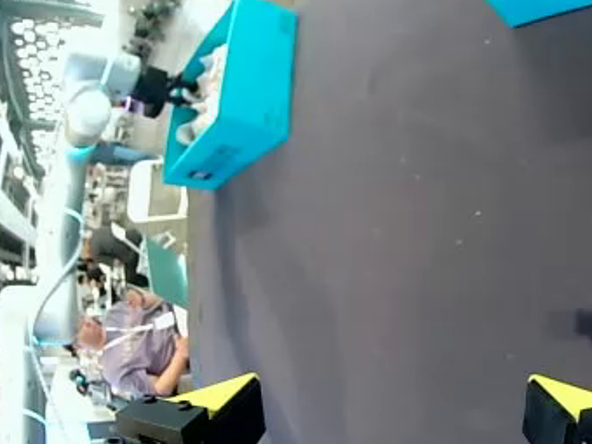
The estimated depth of pixel [345, 126] from the camera is 50.8 centimetres.
Pixel [235, 209] has a depth from the camera of 79.0 centimetres.
From where the picture was taken, pixel [523, 98] is about 28.8 centimetres away.
From where the picture was taken, pixel [570, 225] is about 24.2 centimetres away.
The straight-line distance between pixel [251, 114] and pixel [324, 0] is 26.9 centimetres.
The range from the camera to pixel [251, 114] is 59.5 centimetres.
Pixel [235, 209] and pixel [246, 192] are 5.8 centimetres apart.
In this image, the depth of pixel [246, 192] is roughly 75.2 centimetres.
